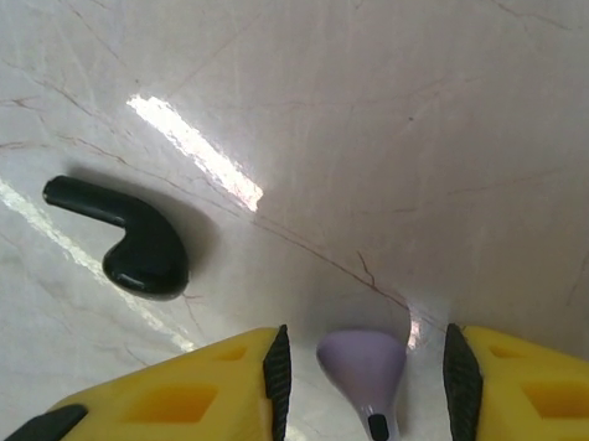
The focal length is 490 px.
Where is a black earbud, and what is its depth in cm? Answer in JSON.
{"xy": [154, 248], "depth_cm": 8.9}
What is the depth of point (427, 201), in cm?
8.4
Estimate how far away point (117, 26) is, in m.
0.084
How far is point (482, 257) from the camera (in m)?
0.085
